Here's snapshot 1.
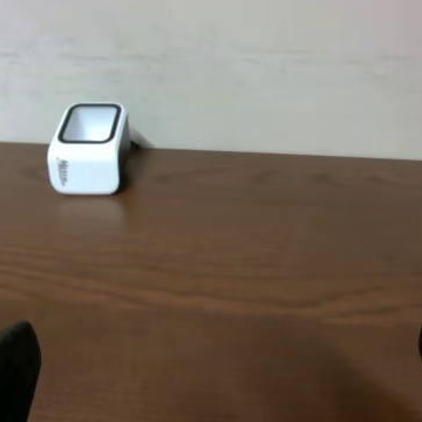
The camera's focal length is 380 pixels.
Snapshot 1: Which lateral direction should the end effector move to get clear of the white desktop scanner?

right

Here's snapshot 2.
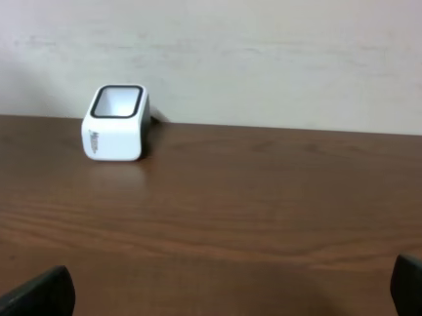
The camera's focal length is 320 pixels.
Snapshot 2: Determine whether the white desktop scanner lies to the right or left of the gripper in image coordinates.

left

